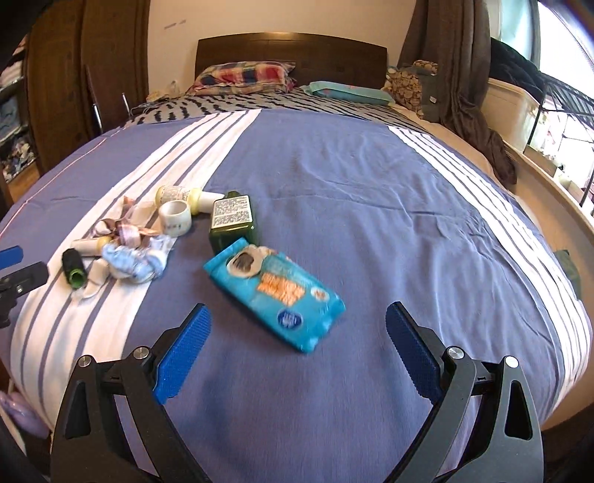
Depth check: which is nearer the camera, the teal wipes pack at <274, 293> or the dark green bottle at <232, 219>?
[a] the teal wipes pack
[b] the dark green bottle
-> a
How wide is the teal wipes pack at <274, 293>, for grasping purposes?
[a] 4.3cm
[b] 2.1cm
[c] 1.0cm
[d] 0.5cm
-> a
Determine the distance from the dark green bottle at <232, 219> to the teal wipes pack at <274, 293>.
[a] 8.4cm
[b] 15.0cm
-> a
